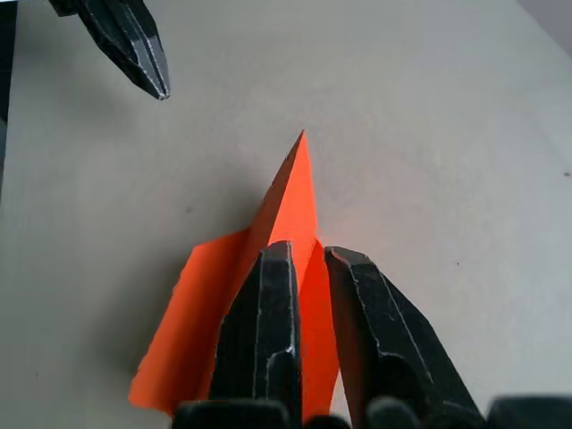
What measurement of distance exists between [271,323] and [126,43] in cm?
16.7

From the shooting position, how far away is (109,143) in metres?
0.229

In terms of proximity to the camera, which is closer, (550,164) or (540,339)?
(540,339)

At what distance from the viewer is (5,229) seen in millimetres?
205

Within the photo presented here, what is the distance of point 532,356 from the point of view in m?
0.170

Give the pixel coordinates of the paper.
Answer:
[291,210]

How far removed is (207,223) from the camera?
0.673 ft

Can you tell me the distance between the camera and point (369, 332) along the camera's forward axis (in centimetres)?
6.5

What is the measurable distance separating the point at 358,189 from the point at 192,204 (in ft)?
0.331

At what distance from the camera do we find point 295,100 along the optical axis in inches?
9.54

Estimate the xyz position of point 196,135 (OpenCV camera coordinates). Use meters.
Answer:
(-0.060, -0.051, 0.232)

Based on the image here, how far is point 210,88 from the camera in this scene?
0.249 m

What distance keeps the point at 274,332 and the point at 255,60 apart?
0.787 ft

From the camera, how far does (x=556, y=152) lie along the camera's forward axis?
221 mm

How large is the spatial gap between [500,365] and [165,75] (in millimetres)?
224

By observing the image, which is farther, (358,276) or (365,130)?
(365,130)

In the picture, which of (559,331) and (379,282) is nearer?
(379,282)

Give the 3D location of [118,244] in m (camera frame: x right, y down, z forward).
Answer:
(-0.097, 0.019, 0.200)
